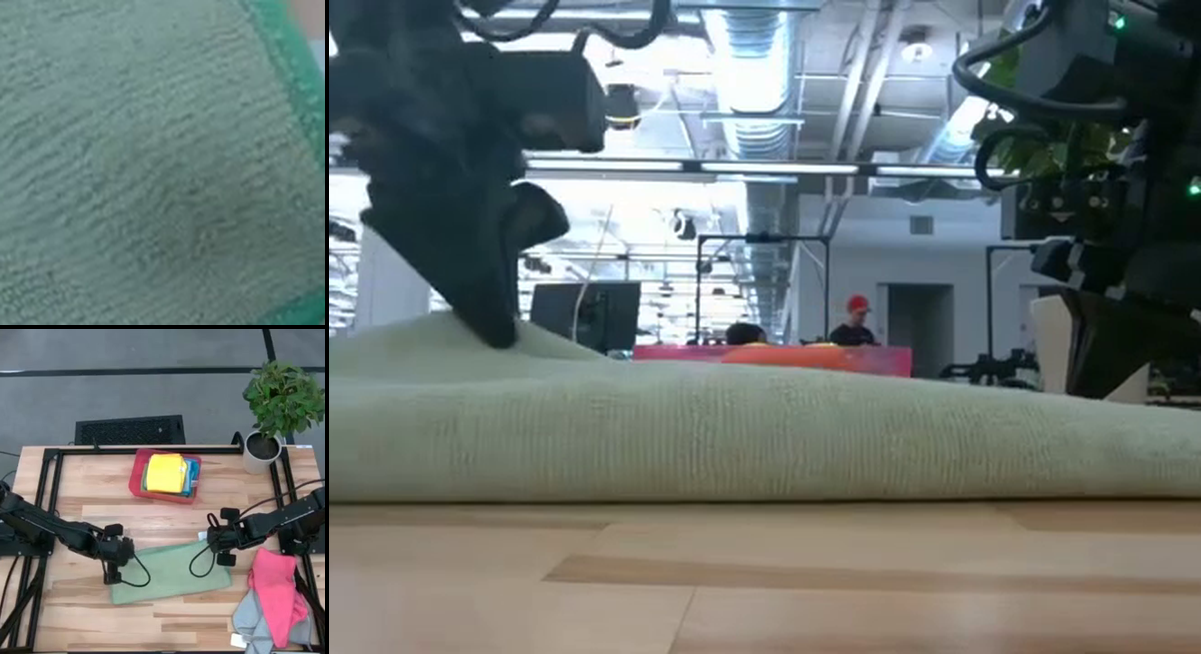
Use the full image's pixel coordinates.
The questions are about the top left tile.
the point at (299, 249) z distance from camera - 12.2 centimeters
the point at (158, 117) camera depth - 12.4 centimeters
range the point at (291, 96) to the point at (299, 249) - 2.9 centimeters
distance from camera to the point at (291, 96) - 12.3 centimeters
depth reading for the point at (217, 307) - 12.3 centimeters
